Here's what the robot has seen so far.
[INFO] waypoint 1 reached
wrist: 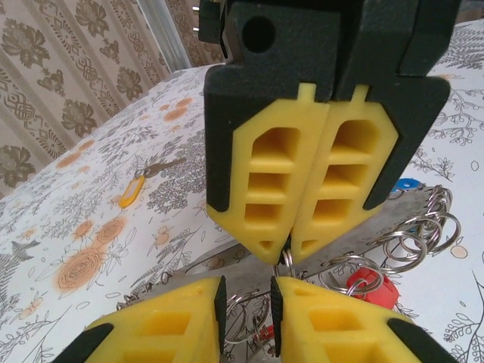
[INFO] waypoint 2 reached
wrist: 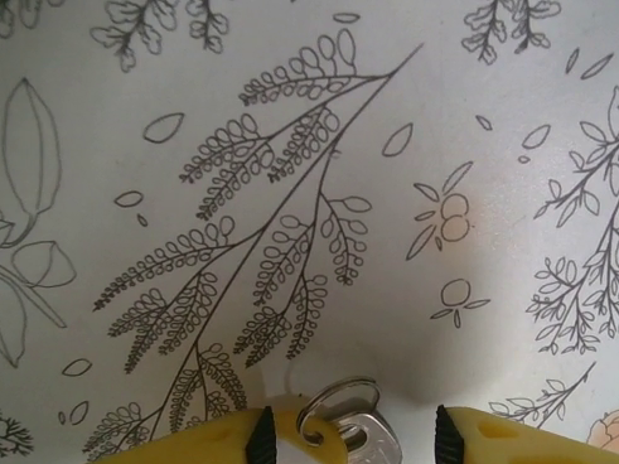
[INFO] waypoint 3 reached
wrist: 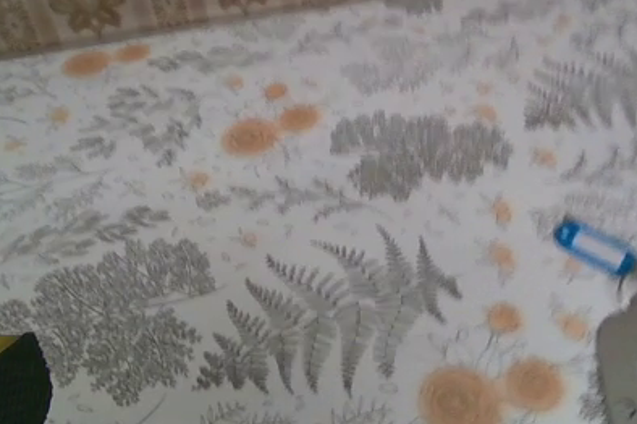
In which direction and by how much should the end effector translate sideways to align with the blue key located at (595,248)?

Right: 154 millimeters

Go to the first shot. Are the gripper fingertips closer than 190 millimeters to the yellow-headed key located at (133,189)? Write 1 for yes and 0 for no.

0

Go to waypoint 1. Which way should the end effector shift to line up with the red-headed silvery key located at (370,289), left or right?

Right

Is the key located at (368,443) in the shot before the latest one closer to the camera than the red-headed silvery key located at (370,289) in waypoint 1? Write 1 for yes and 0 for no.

1

